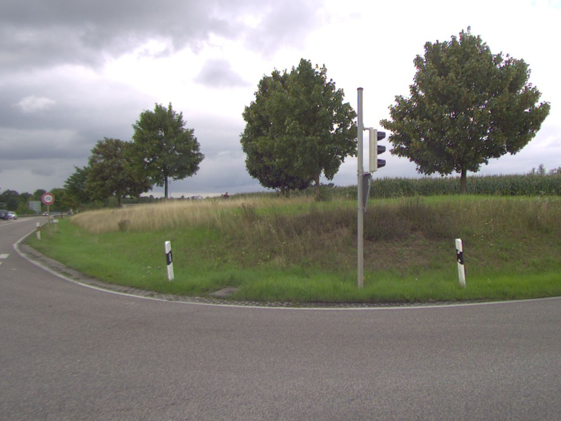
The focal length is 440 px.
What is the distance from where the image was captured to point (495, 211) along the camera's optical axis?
45.4 feet

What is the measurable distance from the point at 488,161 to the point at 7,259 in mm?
21996

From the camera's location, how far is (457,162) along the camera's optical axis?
24566mm

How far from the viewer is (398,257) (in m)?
11.5

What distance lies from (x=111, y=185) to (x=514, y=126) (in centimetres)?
4739

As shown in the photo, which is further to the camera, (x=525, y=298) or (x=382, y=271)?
(x=382, y=271)

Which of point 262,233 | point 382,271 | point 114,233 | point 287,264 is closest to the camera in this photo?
point 382,271

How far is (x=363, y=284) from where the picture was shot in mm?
8667

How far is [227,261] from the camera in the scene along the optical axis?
1213 cm

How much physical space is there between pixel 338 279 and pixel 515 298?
12.0 feet

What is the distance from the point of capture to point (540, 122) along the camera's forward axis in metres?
23.1

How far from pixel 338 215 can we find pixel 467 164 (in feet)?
44.2

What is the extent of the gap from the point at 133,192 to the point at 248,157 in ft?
79.7

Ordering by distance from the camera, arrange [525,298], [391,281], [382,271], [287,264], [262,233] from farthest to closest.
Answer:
[262,233] > [287,264] > [382,271] > [391,281] > [525,298]

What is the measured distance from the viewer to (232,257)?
482 inches

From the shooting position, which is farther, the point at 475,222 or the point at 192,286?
the point at 475,222

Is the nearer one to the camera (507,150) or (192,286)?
(192,286)

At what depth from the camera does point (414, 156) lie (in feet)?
84.1

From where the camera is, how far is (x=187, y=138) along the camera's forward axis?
1564 inches

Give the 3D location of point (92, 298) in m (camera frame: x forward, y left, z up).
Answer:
(7.94, 3.34, -1.50)

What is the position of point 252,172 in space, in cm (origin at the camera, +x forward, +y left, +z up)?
(4231, 260, 348)

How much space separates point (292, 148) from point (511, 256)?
10.8m

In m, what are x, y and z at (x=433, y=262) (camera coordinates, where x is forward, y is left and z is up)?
(11.30, -3.99, -1.31)
